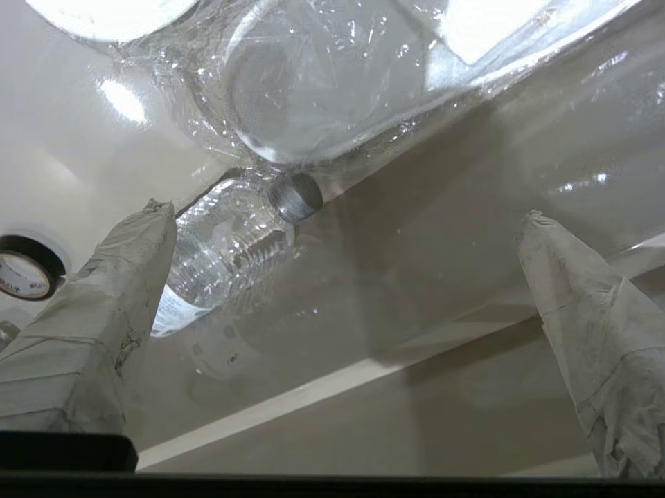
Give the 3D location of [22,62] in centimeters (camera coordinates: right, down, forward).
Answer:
(-19.0, -11.4, 26.2)

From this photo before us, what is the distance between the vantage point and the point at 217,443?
0.802 ft

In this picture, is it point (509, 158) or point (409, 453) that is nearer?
point (409, 453)

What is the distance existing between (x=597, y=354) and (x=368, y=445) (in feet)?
0.404

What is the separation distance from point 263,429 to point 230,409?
0.035 metres

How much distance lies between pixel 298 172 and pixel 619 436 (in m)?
0.223

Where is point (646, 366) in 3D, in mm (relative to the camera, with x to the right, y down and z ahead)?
(54, 20, 78)

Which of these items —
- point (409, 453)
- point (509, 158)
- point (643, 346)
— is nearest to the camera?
point (643, 346)

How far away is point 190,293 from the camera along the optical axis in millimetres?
309

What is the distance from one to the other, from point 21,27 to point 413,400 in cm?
29.5

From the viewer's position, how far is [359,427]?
195mm

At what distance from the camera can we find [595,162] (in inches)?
8.97

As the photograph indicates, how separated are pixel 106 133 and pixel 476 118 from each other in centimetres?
23.6

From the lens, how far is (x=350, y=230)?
28.9 cm

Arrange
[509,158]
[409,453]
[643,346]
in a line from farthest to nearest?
[509,158] → [409,453] → [643,346]

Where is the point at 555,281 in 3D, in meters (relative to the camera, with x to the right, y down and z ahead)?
(0.050, 0.007, 0.102)

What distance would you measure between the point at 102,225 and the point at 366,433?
0.875ft

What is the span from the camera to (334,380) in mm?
216

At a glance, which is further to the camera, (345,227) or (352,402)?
(345,227)

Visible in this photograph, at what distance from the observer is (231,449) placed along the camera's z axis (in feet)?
0.775

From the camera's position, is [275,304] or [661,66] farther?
[275,304]

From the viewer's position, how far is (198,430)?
10.32 inches

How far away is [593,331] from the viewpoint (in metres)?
0.089
